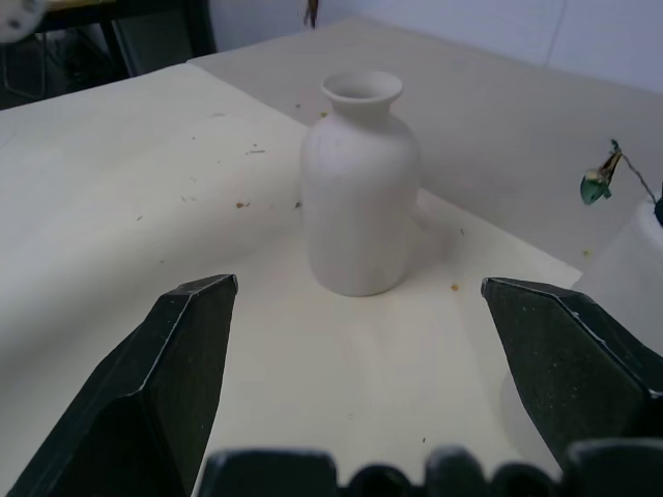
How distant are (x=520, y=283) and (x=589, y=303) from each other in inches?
0.68

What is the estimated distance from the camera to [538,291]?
81mm

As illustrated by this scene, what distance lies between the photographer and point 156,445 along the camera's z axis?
0.061 metres

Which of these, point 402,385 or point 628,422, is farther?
point 402,385

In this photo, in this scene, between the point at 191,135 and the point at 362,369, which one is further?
the point at 191,135

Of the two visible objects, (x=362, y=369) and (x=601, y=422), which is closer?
(x=601, y=422)

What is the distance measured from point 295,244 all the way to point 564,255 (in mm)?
221

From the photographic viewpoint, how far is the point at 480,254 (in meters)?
0.333

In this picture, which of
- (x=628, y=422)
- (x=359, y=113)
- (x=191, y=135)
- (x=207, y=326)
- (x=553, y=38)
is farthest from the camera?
(x=553, y=38)

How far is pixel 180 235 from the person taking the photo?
346mm

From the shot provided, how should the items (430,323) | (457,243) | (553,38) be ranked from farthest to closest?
(553,38) > (457,243) > (430,323)

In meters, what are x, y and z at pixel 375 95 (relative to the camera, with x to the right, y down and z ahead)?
(0.028, -0.087, 0.235)

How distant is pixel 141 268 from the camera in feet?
1.038

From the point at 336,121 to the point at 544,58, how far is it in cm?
56.3

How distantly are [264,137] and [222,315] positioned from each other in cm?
41.2

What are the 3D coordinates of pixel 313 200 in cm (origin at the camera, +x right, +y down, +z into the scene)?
(-0.8, -3.0, 26.1)

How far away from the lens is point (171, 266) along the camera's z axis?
0.318 m

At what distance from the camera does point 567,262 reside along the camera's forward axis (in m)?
0.328

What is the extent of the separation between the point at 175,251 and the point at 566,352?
1.009 feet

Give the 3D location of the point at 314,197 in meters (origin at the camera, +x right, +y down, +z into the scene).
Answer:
(-0.007, -0.031, 0.259)

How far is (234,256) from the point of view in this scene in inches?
12.91

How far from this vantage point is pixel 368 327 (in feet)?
0.916

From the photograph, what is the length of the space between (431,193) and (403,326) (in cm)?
16.6
